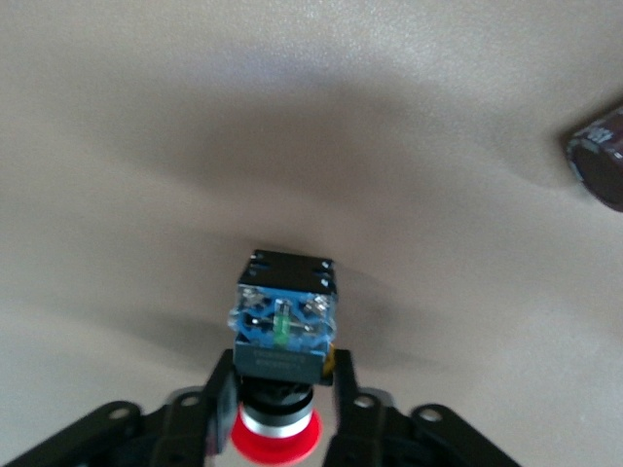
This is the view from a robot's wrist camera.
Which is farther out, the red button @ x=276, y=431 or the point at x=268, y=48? Farther: the red button @ x=276, y=431
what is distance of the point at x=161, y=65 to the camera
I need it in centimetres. The point at x=161, y=65 sits about 12.4 centimetres away.
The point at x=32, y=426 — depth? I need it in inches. That's 7.5 inches.
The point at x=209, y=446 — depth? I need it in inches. The point at x=209, y=446 sits about 4.6 inches away.
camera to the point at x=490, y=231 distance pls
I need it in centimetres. 14.0 centimetres, roughly.
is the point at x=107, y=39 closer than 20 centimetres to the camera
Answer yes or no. yes
